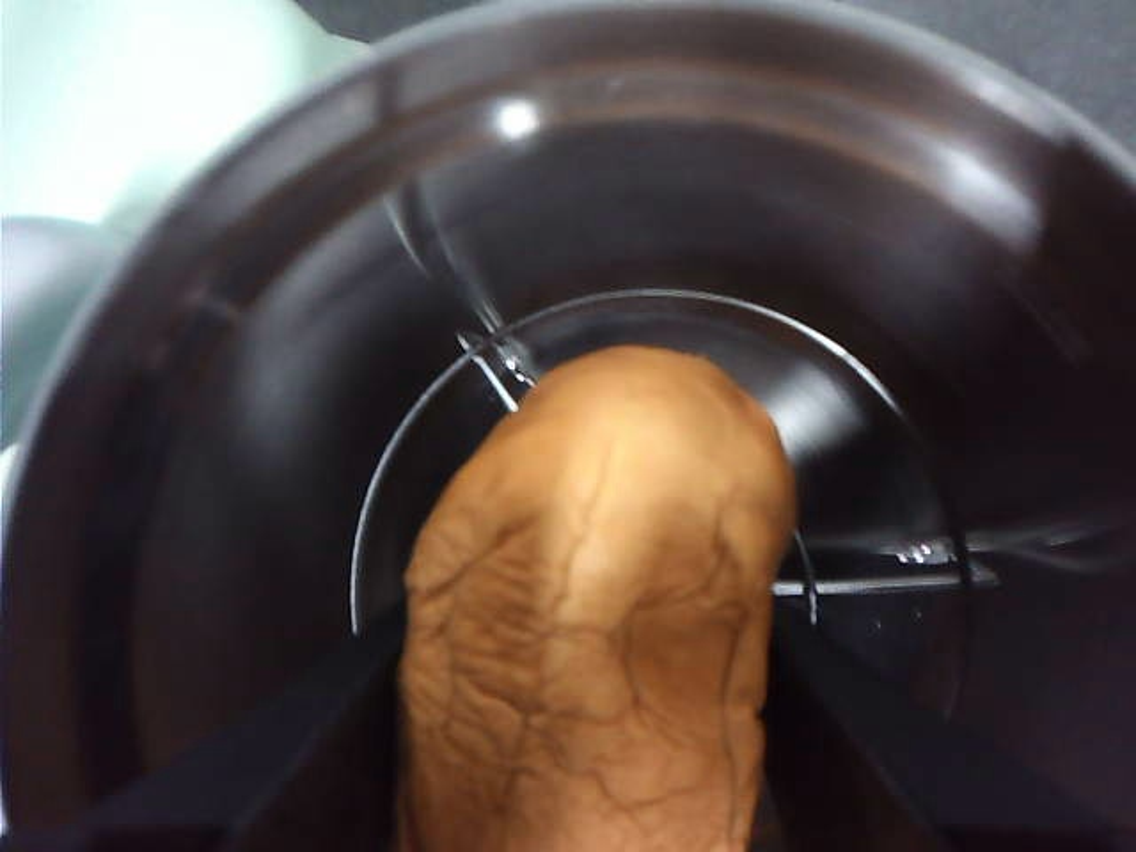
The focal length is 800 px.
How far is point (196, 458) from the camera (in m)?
0.131
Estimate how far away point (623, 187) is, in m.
0.143
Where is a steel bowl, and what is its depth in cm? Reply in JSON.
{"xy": [213, 446], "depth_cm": 13.6}
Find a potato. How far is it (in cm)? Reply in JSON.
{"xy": [597, 604], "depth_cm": 9.0}
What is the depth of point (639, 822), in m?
0.089
